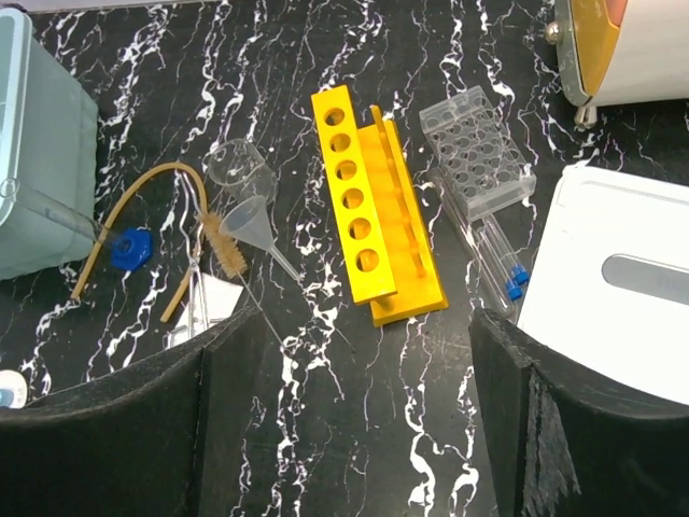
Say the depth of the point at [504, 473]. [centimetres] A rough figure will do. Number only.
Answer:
11
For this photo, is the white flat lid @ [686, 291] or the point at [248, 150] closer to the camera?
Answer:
white flat lid @ [686, 291]
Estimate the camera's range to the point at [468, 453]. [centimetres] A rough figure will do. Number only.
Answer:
42
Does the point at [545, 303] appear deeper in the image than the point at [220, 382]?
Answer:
yep
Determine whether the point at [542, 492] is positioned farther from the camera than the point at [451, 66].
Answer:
nope
